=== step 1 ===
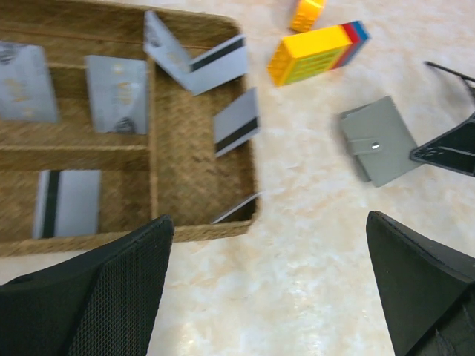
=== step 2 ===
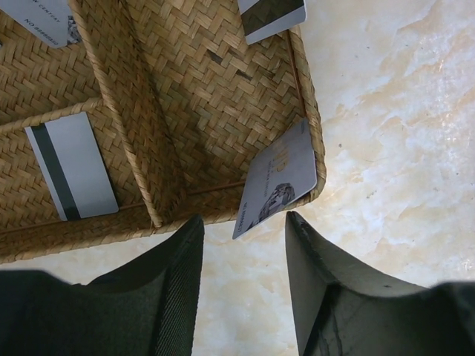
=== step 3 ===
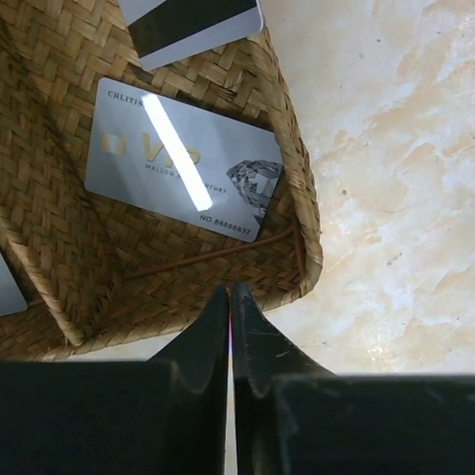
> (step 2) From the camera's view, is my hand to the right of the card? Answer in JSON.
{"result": true}
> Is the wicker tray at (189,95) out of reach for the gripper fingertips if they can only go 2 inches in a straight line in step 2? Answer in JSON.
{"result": true}
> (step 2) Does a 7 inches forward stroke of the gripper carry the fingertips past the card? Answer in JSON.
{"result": true}
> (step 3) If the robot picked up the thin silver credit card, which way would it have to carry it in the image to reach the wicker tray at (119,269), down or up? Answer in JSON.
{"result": "down"}
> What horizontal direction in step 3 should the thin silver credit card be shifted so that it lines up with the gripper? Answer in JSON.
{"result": "right"}
